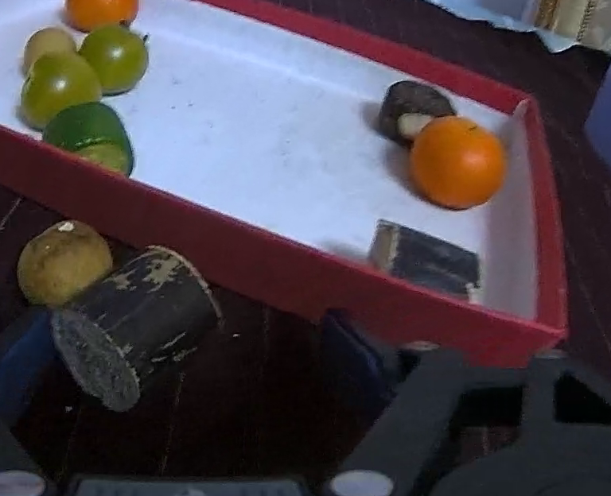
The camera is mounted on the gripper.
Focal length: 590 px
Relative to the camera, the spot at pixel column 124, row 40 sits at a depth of 25.5 centimetres.
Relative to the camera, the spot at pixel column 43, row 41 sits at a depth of 24.9 centimetres.
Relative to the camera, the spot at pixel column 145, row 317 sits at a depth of 13.8 centimetres.
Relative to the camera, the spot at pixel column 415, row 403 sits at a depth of 8.2 centimetres.
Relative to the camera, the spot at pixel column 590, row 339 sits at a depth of 21.6 centimetres.
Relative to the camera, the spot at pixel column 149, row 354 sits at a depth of 13.6 centimetres.
